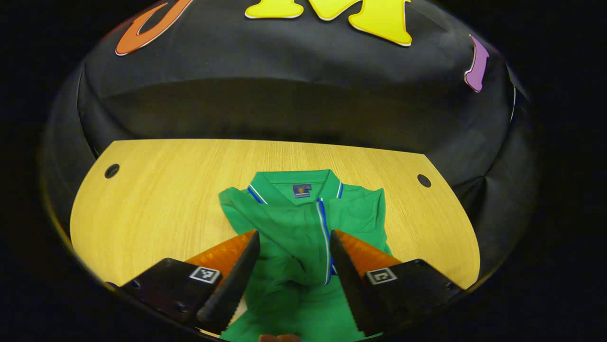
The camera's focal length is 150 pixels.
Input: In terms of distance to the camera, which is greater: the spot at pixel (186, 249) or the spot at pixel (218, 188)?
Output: The spot at pixel (218, 188)
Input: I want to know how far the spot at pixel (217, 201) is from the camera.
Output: Approximately 234 mm
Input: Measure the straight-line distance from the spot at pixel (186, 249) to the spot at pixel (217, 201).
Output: Approximately 114 mm
